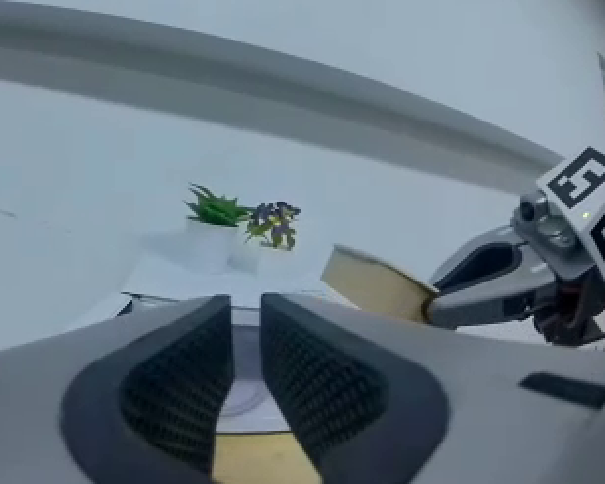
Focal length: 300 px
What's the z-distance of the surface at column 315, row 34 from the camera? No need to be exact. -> Looks like 59 centimetres.
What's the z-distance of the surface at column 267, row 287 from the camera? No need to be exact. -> Looks like 56 centimetres.
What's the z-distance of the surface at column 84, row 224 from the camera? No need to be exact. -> Looks like 61 centimetres.
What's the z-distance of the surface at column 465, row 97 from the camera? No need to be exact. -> Looks like 79 centimetres.
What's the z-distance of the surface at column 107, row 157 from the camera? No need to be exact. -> Looks like 61 centimetres.
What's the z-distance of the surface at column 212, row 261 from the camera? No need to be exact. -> Looks like 57 centimetres.
